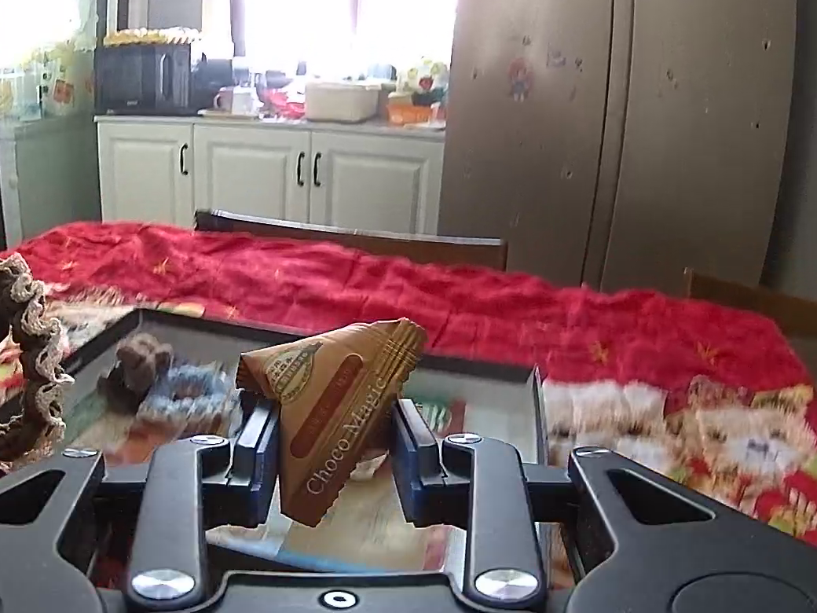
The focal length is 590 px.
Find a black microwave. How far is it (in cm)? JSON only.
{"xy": [144, 75], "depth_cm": 203.3}
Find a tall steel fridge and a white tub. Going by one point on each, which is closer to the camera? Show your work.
Tall steel fridge: pixel (617, 37), depth ≈ 121.7 cm
White tub: pixel (341, 100), depth ≈ 194.2 cm
Compare the depths: 121.7 < 194.2
Answer: tall steel fridge
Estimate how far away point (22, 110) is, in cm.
196.4
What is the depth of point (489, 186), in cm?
143.1
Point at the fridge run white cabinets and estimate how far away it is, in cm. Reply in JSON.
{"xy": [271, 170], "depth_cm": 197.8}
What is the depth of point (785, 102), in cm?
112.2
